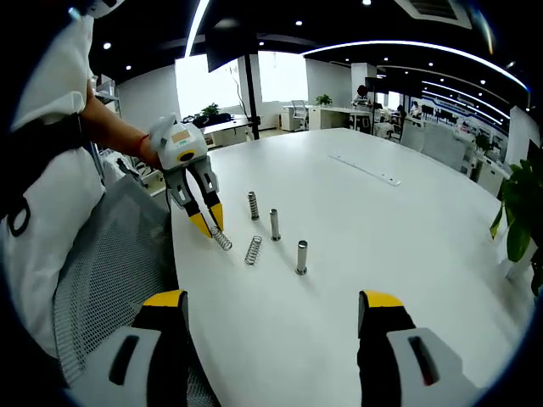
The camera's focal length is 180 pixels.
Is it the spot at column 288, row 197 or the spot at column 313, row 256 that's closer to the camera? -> the spot at column 313, row 256
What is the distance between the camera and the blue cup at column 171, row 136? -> blue cup not found
